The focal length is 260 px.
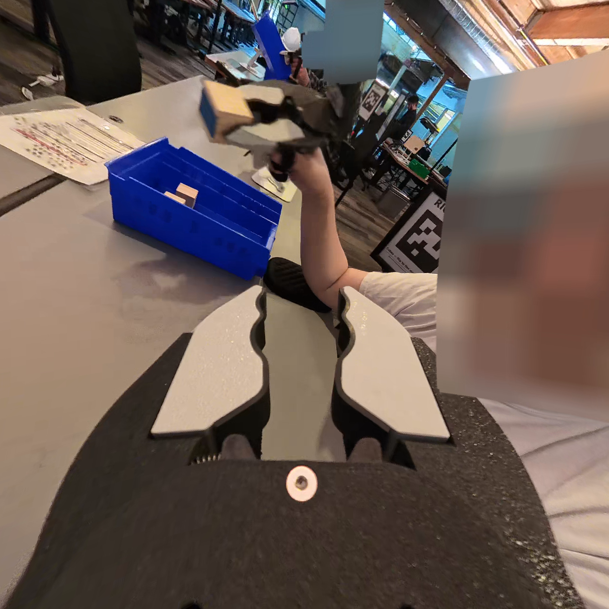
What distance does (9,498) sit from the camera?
0.216m

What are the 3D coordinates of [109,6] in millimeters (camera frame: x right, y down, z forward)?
(-710, -1085, 931)

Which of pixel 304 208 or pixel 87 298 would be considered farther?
pixel 304 208

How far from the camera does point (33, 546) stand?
0.682 feet

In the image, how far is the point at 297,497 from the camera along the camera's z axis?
0.166ft

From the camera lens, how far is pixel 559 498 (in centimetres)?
23.8

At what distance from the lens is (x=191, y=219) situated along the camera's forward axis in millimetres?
440

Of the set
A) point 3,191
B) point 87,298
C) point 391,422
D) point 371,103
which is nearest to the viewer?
point 391,422

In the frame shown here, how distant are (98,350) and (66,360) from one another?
31mm

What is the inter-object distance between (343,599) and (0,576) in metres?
0.325

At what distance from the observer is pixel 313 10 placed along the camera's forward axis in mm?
4456

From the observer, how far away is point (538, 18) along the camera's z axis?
417.8 centimetres

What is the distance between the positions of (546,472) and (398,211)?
4667 millimetres

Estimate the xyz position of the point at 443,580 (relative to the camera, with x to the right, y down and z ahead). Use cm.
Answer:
(2.1, 4.2, 3.9)

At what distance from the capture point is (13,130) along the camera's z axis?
47.1cm

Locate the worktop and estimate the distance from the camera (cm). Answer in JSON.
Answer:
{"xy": [82, 313], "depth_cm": 33.6}

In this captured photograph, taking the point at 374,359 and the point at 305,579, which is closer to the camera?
the point at 305,579

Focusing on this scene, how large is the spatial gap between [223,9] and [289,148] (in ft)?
22.684
